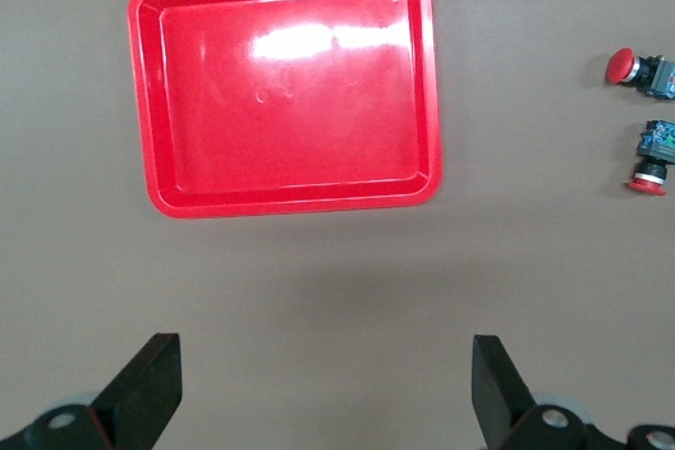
The gripper's remaining advance to be level with the red tray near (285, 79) is 41 centimetres.
The side of the gripper that the red tray is on is the left.
According to the wrist camera, the red tray sits relative to the claw's center line at 12 centimetres up.
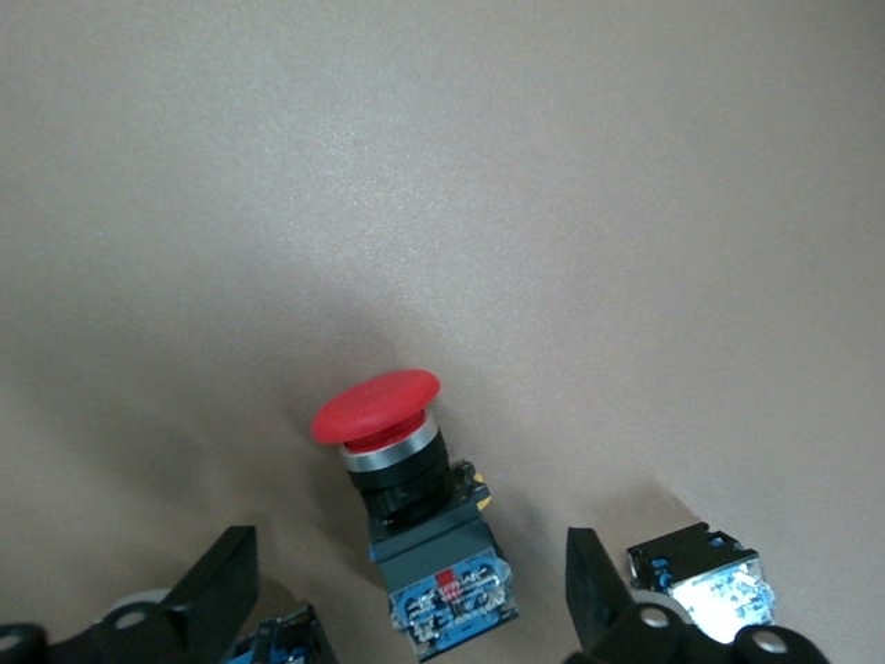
According to the wrist camera, the red button sits relative to the claw's center line at 4 centimetres up.
